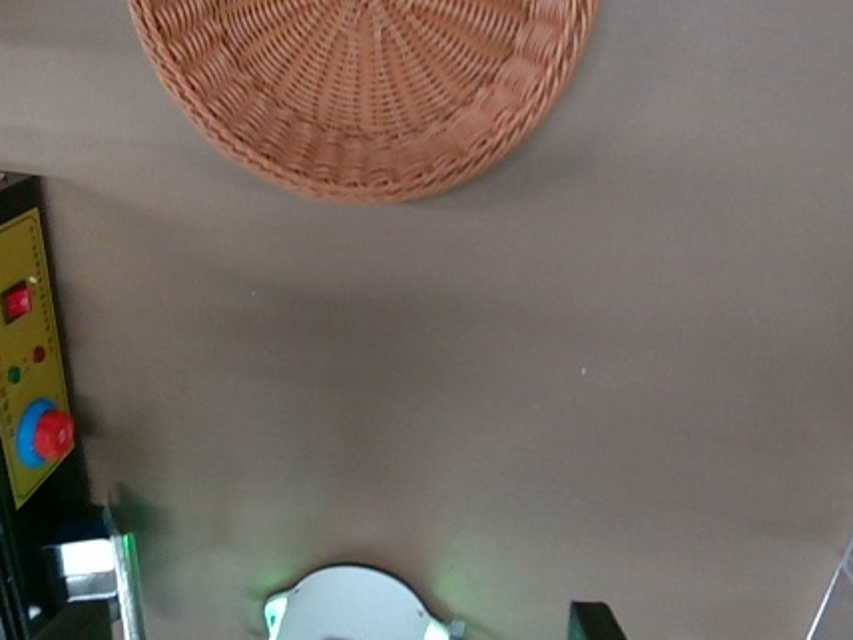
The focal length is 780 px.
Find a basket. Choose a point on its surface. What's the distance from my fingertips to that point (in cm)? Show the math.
Where the fingertips would meet: at (346, 613), depth ≈ 16.3 cm
Basket: at (365, 36), depth ≈ 51.6 cm
Ahead = object depth - fingertip depth = 51.6 - 16.3 = 35.3 cm
Right of the fingertips ≈ -1.4 cm
Down from the fingertips ≈ -27.2 cm
Straight-line distance = sqrt(ahead^2 + right^2 + down^2) = sqrt(35.3^2 + (-1.4)^2 + (-27.2)^2) = 44.6 cm
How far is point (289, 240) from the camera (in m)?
0.61
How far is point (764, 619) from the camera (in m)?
0.71
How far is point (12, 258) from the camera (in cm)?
58.1
